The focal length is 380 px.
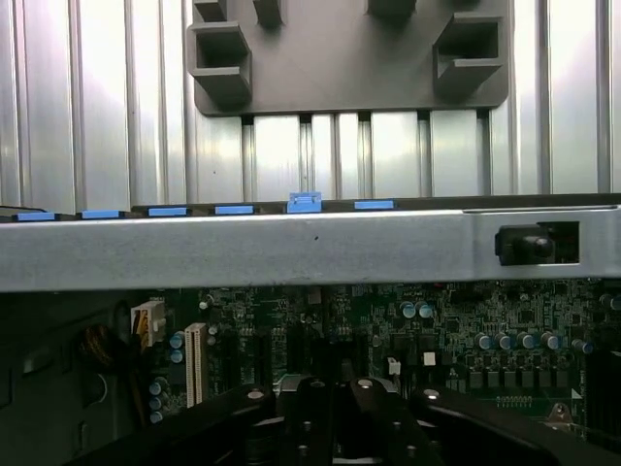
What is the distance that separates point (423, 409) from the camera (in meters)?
0.097

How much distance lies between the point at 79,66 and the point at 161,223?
0.244 m

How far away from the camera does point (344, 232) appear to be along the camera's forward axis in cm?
9.0

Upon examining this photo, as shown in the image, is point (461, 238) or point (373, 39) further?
point (373, 39)

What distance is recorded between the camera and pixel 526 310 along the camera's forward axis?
235 millimetres

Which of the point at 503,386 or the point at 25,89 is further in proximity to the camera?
the point at 25,89

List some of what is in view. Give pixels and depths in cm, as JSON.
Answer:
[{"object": "grey case wall", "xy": [290, 248], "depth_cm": 9.0}, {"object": "motherboard", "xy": [438, 321], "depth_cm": 23.7}]

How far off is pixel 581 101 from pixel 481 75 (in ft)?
0.278

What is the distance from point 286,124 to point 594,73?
0.208 metres

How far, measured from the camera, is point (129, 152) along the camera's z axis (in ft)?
0.863

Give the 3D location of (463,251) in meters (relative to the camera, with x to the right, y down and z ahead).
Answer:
(0.036, 0.003, 0.089)

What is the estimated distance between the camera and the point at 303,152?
26.1 cm

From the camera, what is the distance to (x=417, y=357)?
0.224 meters

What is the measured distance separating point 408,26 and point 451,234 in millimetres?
217

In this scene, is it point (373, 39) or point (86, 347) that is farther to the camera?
point (373, 39)

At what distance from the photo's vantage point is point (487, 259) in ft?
0.293

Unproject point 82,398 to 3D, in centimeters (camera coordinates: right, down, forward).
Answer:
(-11.4, 8.1, 19.0)

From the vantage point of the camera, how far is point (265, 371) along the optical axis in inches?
9.52
